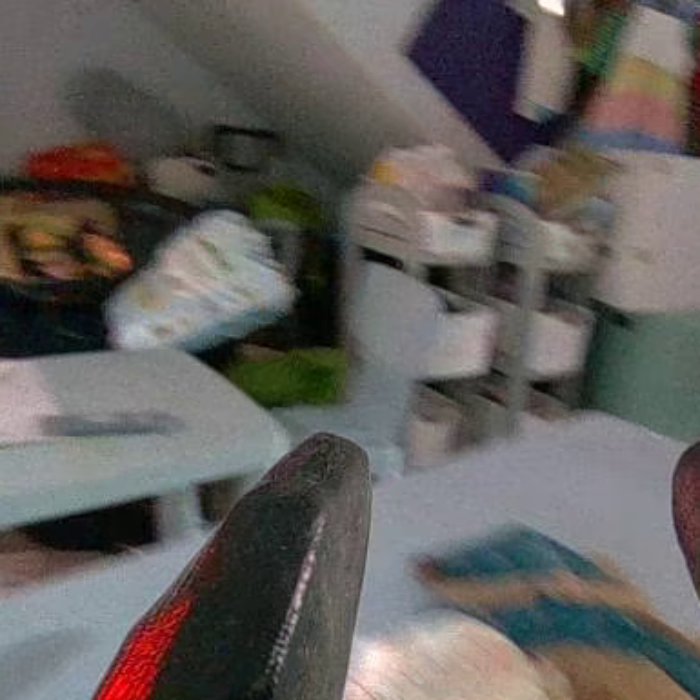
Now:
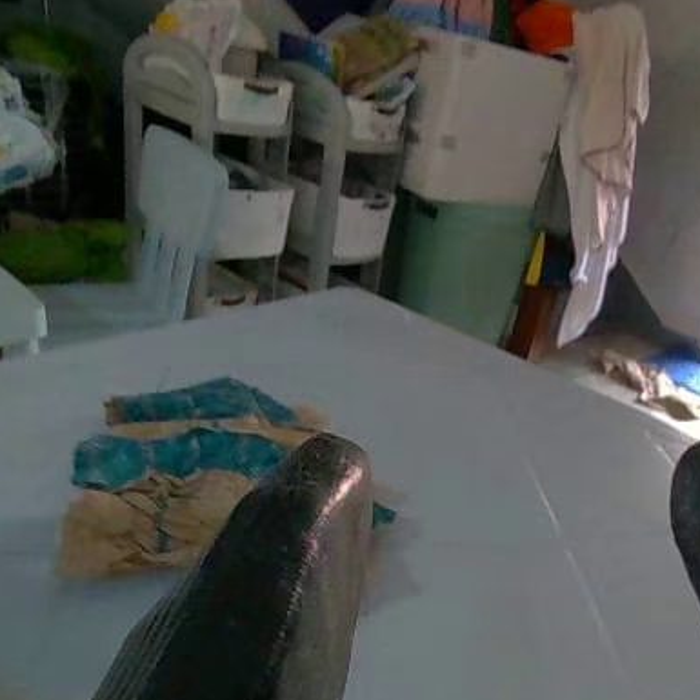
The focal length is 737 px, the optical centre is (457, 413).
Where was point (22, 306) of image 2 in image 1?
[264, 432]
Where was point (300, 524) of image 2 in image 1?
on the gripper
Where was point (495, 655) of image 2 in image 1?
out of view
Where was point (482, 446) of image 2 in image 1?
out of view
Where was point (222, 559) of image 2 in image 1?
on the gripper
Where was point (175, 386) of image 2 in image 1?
[452, 525]
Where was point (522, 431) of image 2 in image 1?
out of view
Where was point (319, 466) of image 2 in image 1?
on the gripper
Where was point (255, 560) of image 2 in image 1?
on the gripper
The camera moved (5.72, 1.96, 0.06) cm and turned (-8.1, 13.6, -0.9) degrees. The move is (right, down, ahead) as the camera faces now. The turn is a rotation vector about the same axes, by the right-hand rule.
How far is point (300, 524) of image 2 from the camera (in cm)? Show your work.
In image 1: it moves with the camera, so can't triangulate
Estimated depth ≈ 7.3 cm
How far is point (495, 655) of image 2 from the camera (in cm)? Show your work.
In image 1: out of view, so can't triangulate
Estimated depth ≈ 30.0 cm
